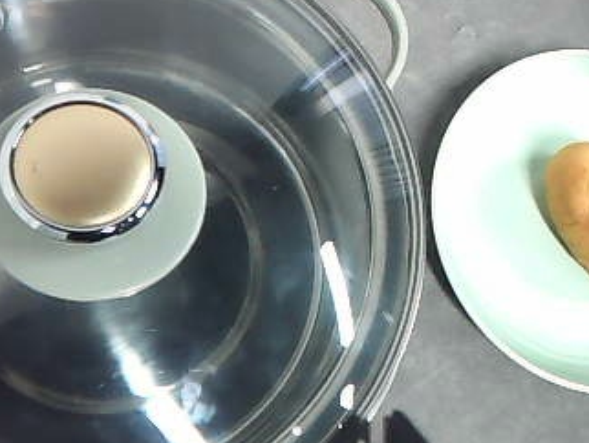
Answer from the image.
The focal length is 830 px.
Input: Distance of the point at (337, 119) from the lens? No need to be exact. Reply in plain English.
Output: Looks like 350 mm.
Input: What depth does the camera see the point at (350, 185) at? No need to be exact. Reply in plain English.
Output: Around 369 mm.
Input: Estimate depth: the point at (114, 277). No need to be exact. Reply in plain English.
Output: It's roughly 271 mm from the lens.
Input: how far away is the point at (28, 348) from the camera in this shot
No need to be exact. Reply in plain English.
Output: 400 mm.
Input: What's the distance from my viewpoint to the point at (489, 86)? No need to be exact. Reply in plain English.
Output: Approximately 476 mm.
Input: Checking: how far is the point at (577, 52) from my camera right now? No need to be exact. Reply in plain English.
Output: Roughly 488 mm.
